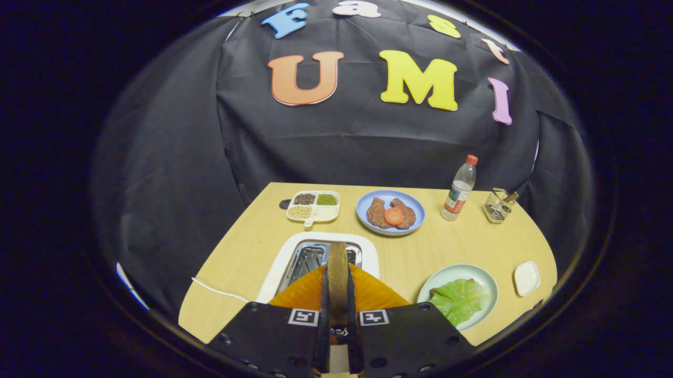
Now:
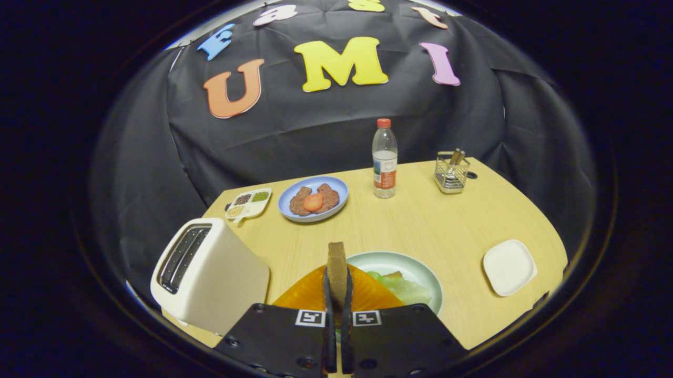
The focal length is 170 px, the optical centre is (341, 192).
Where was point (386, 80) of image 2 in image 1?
[455, 108]
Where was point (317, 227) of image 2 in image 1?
[400, 240]
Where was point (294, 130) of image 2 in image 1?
[364, 137]
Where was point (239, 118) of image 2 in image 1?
[305, 109]
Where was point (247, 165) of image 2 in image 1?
[303, 161]
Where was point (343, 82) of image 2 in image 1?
[419, 100]
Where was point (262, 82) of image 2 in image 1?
[339, 77]
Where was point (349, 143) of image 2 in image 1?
[412, 161]
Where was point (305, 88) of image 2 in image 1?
[383, 97]
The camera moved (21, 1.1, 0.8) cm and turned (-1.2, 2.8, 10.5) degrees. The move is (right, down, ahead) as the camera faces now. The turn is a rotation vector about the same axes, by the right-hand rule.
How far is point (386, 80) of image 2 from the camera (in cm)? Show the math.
Match in image 1: (455, 108)
Lens distortion: too large to triangulate
Depth ≈ 53.2 cm
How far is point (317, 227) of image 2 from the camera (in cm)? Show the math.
Match in image 1: (400, 240)
Lens distortion: too large to triangulate
Depth ≈ 39.8 cm
